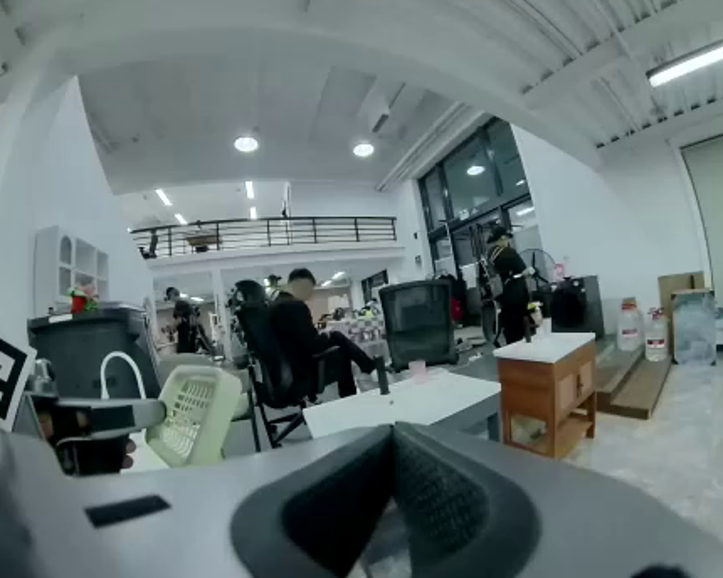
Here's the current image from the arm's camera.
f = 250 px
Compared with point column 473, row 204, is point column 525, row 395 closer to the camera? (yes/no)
yes
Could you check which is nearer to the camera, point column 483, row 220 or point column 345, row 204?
point column 483, row 220
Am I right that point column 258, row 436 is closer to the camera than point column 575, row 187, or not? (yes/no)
yes
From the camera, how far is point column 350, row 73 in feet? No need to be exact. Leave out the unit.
15
